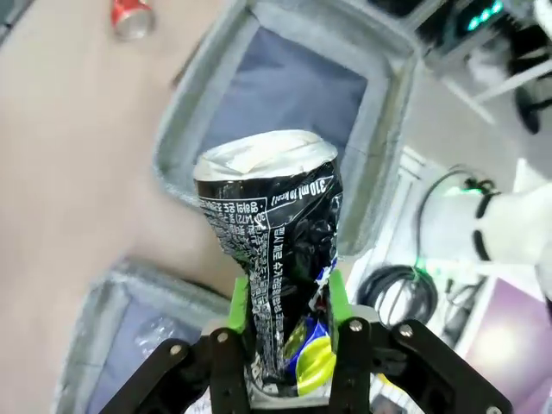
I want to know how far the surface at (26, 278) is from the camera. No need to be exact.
The z-distance from the camera to the surface at (26, 278) is 28 cm.
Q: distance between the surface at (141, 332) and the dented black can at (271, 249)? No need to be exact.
From the surface at (141, 332) to the dented black can at (271, 249) it is 28 cm.
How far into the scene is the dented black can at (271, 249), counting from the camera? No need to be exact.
The distance from the camera to the dented black can at (271, 249) comes out to 11 cm.
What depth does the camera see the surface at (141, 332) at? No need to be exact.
From where the picture was taken, the surface at (141, 332) is about 31 cm away.
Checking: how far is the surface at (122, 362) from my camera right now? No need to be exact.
The range from the camera to the surface at (122, 362) is 30 cm.
